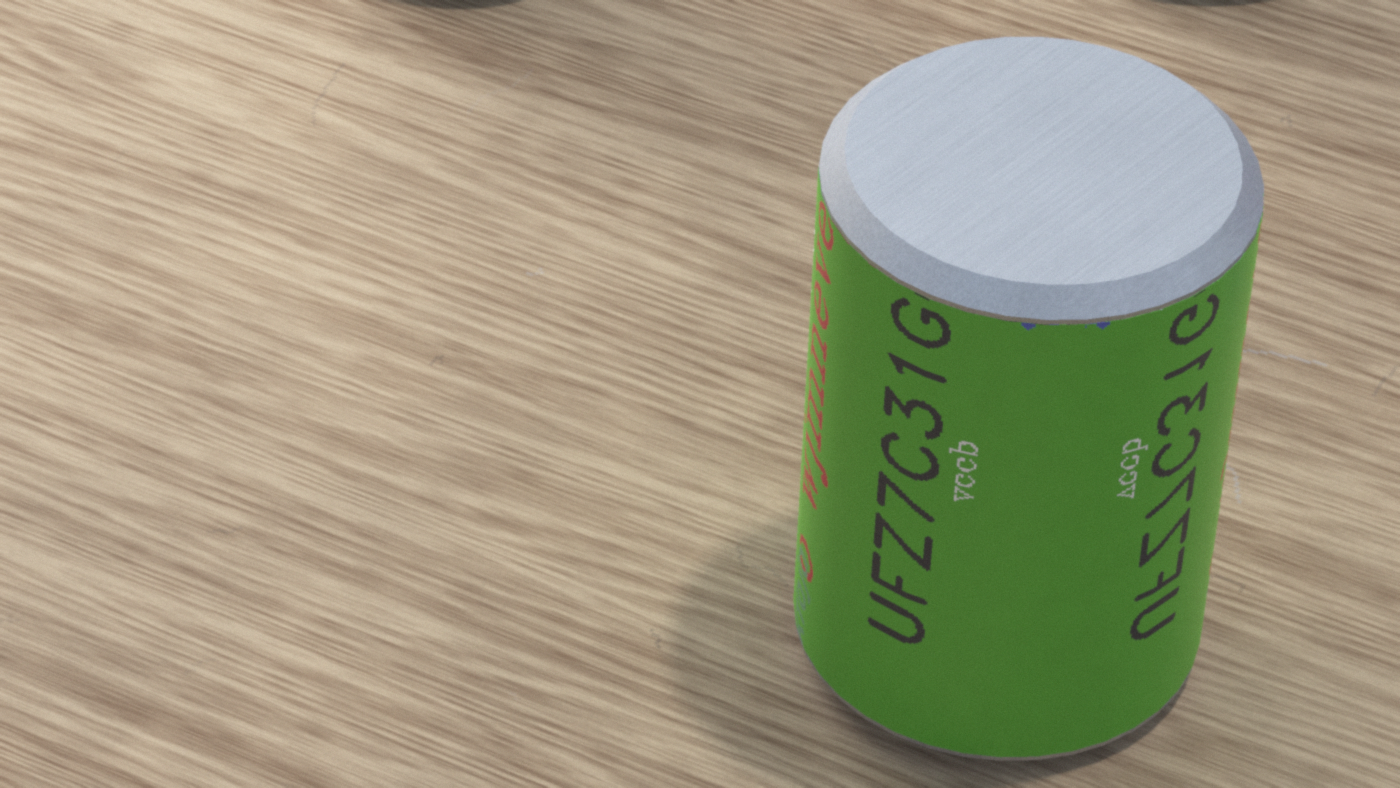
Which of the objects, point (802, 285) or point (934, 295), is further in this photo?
point (802, 285)

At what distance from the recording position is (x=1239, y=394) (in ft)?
2.731

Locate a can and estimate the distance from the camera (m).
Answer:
[1020,393], 0.695 m

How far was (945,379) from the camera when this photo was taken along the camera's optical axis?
0.697 metres

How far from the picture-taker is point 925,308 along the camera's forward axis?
27.18 inches

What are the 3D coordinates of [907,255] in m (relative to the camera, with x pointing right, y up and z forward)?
(0.033, 0.022, 0.691)

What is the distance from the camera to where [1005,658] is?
2.411 feet

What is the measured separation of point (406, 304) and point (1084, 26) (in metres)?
0.171

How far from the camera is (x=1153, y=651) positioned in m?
0.747

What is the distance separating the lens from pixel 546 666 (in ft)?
2.532

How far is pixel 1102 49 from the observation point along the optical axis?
73.1 centimetres

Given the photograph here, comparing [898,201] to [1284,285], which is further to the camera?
[1284,285]

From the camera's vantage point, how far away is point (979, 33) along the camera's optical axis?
3.010 ft

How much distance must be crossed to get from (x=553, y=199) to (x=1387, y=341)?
17.0 centimetres

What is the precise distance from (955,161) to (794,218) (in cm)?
16.3

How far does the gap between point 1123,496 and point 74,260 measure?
0.800ft

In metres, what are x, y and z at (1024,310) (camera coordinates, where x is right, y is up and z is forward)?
(0.052, 0.013, 0.684)
